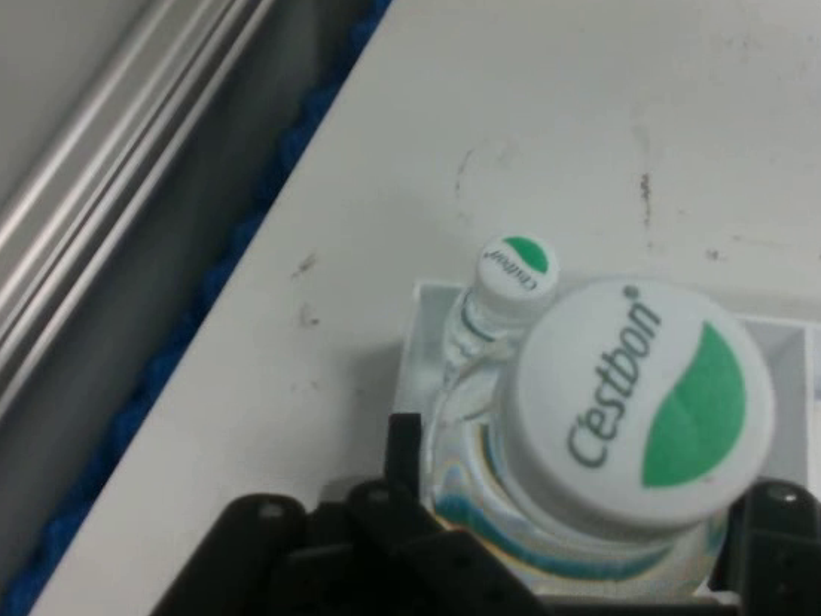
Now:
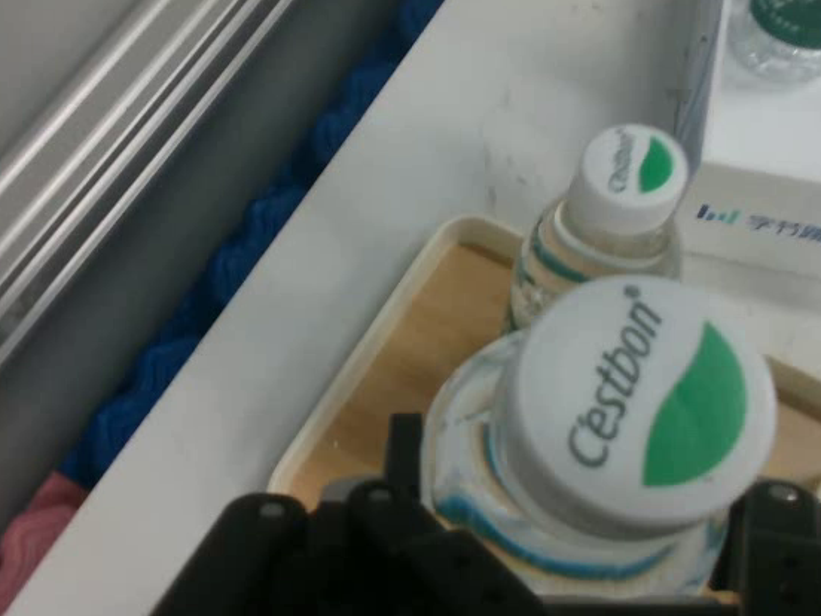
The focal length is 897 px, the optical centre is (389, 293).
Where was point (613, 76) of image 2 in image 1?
[332, 476]
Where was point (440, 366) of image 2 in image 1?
out of view
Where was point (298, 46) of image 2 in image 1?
[79, 359]
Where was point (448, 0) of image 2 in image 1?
[168, 390]
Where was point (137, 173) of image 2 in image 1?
out of view
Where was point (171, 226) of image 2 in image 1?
out of view
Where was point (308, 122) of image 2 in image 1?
[113, 413]
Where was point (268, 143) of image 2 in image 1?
[60, 456]
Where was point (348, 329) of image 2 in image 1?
out of view
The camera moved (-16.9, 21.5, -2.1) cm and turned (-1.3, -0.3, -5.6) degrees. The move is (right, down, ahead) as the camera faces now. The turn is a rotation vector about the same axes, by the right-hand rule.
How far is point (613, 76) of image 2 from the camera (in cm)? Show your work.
In image 1: (332, 476)
Lens distortion: small
Without the rotation = (332, 476) rotated by (1.3, 0.3, 5.6) degrees = (320, 449)
Parallax in y = 449 - 76 = 373 px
Pixels from centre = 449 - 293 = 156 px
Depth = (focal length × move down - pixels from centre × move ahead) / parallax = (897 × 21.5 - 156 × (-2.1)) / 373 = (19285.5 - (-327.6)) / 373 = 19613.1 / 373 = 52.6 cm
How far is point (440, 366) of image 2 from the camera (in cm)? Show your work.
In image 1: out of view, so can't triangulate
Depth by eye ≈ 44.7 cm
